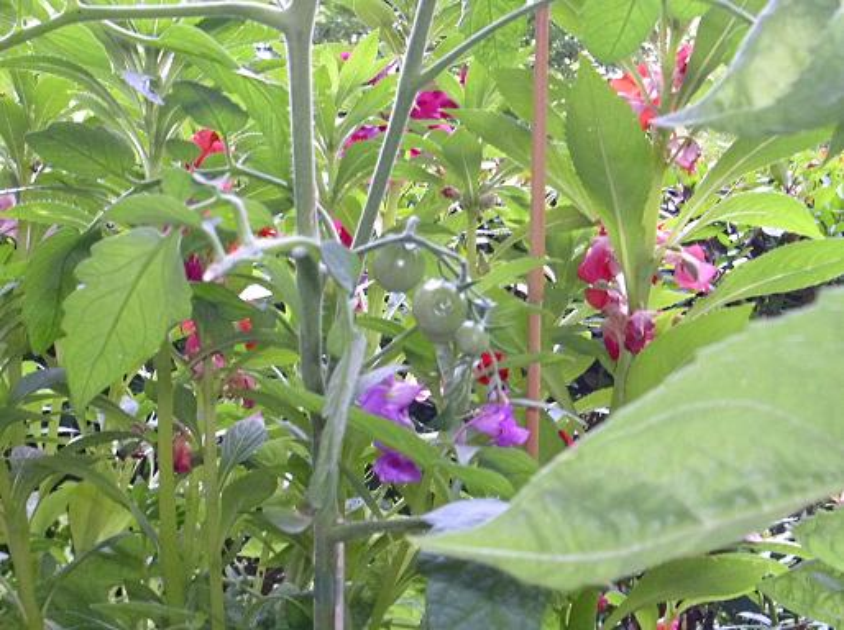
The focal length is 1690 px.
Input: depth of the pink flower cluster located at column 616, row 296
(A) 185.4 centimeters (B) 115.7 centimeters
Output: B
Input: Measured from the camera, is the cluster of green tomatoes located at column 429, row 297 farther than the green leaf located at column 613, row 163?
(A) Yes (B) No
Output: B
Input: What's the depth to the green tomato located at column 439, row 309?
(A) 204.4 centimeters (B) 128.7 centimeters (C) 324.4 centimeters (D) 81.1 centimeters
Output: D
